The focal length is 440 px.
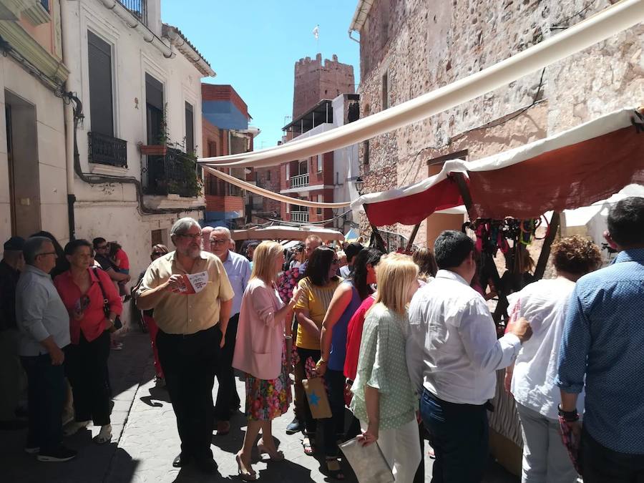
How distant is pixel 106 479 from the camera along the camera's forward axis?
3.24 meters

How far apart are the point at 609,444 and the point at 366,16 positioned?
593 inches

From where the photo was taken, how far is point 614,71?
4145 millimetres

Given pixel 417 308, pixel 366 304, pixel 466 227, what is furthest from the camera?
pixel 466 227

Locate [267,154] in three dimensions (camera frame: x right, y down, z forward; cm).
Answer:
(-57, -92, 469)

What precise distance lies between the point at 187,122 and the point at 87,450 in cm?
1093

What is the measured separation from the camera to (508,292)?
13.2 ft

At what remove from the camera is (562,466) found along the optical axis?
231 cm

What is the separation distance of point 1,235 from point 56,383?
2.03 meters

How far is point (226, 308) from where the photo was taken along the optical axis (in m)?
3.58

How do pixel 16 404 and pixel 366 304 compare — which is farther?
pixel 16 404

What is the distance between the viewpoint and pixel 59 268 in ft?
12.4

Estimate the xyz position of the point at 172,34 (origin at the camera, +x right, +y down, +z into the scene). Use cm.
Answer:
(-364, -502, 1075)

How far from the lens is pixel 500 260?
21.4ft

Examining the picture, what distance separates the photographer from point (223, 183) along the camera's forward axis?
18.5 m

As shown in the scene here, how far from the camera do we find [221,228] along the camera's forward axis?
14.7 feet

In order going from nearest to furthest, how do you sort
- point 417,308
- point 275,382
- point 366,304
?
point 417,308 → point 366,304 → point 275,382

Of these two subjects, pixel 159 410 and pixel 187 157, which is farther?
pixel 187 157

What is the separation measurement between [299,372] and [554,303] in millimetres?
2299

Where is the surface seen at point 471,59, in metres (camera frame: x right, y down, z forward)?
(2.45, -3.00, 7.29)

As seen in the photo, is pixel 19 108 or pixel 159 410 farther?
pixel 19 108

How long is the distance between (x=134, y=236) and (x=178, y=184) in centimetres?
182

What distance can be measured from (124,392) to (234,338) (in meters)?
1.72
